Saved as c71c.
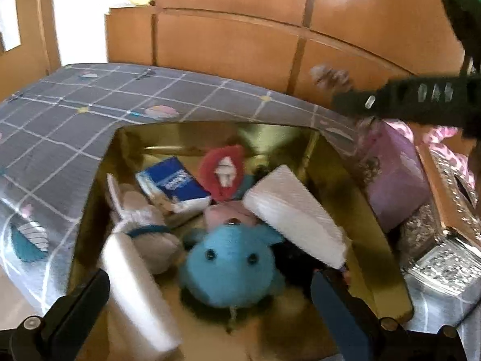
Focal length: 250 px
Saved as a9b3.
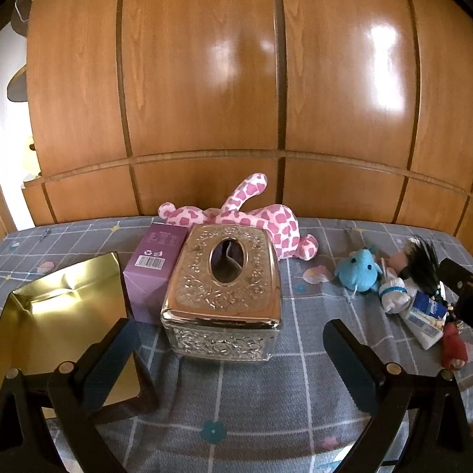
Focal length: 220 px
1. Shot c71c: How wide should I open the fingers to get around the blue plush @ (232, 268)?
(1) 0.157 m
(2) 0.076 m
2
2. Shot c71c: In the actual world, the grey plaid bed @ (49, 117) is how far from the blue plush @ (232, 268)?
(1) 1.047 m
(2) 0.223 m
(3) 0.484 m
3
